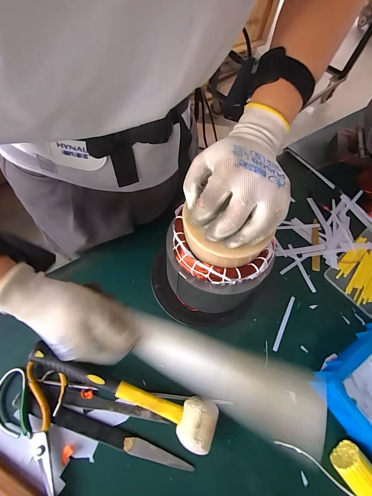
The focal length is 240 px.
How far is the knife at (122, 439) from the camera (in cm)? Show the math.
Edge pixels: (56, 414), (194, 470)
True size across the line of sight ≈ 20.8 cm
Size in the image = √((194 - 56)² + (470 - 414)²) = 149 px
Distance = focal length · true size / size in the image = 240 · 20.8 / 149 = 33.5 cm
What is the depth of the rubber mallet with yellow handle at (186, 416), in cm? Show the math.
Edge pixels: (38, 342), (213, 440)
True size across the line of sight ≈ 29.5 cm
Size in the image = √((213 - 38)² + (440 - 342)²) = 201 px
Distance = focal length · true size / size in the image = 240 · 29.5 / 201 = 35.2 cm
